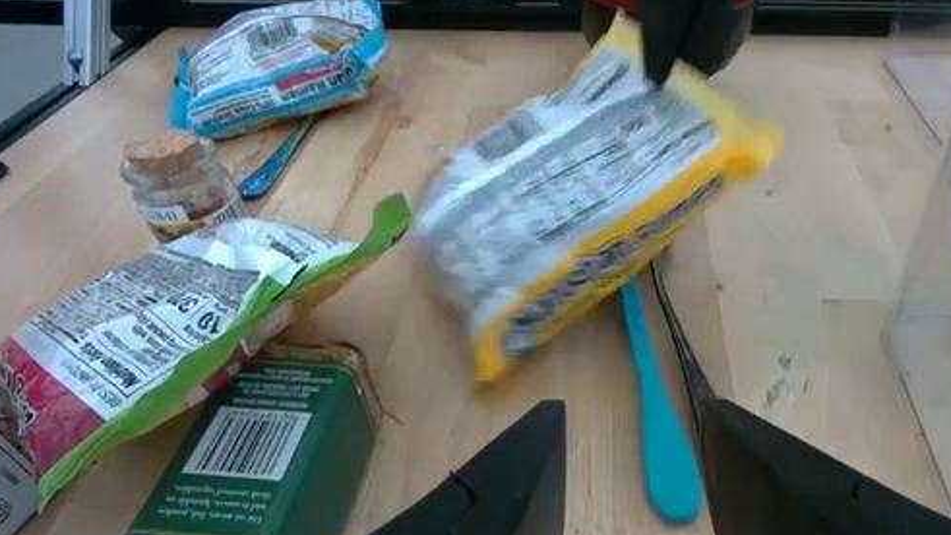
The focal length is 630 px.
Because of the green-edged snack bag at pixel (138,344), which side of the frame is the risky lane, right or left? left
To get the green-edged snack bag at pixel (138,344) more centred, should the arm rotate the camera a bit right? no
